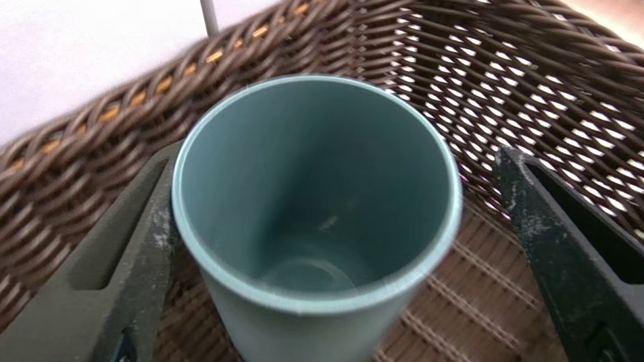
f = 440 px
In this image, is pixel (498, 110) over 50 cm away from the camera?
No
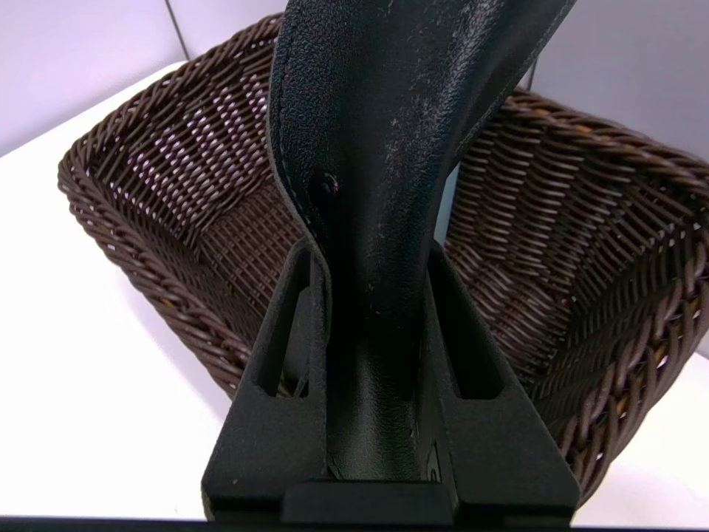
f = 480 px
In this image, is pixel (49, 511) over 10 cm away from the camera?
Yes
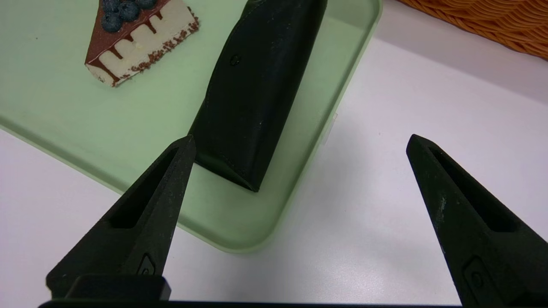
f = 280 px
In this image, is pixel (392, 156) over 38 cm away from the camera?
No
